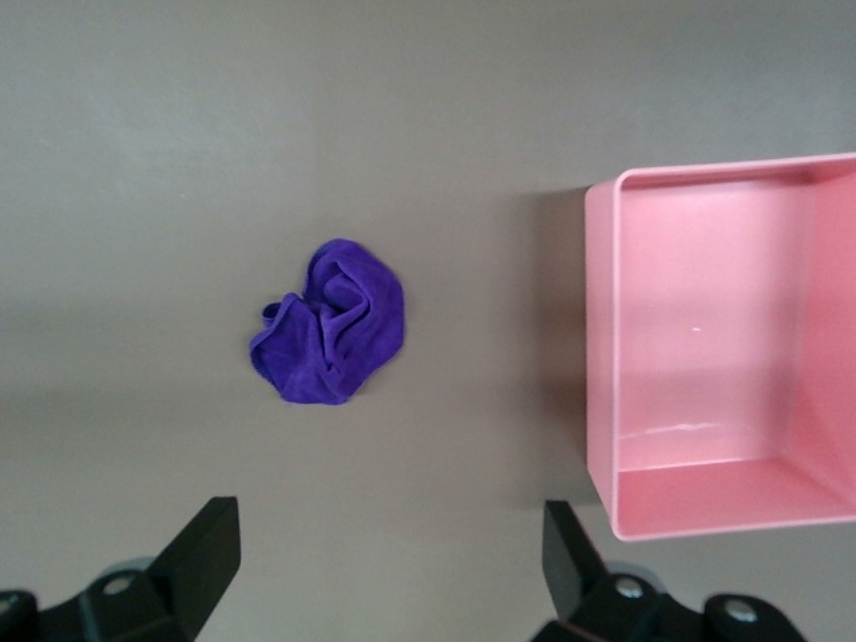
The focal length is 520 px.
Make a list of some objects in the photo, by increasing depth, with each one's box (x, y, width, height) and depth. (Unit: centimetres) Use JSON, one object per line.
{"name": "purple cloth", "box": [250, 239, 154, 166], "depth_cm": 46.4}
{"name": "pink plastic bin", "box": [586, 154, 270, 386], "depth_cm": 51.0}

